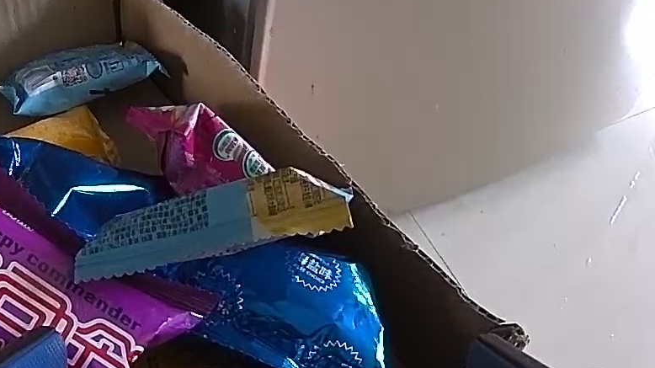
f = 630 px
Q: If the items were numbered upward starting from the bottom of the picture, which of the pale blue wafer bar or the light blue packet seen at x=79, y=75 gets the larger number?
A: The light blue packet.
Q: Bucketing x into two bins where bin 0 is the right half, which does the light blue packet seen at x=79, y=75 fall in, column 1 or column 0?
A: Column 1.
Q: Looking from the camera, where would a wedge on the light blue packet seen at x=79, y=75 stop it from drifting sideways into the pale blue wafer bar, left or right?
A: Right.
